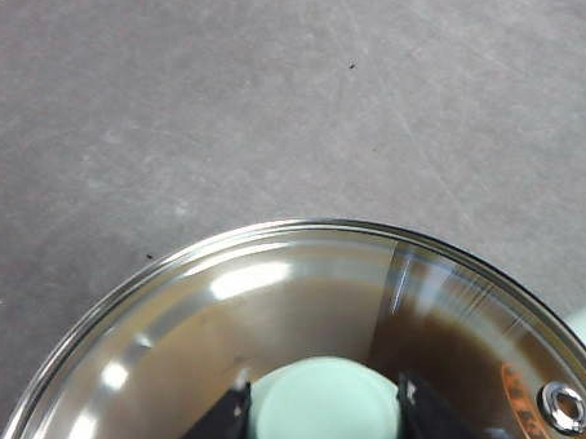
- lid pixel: x=291, y=331
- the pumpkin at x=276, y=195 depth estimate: not visible
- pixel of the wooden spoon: not in frame
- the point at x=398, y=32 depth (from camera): 50.0cm
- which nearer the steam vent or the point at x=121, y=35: the steam vent
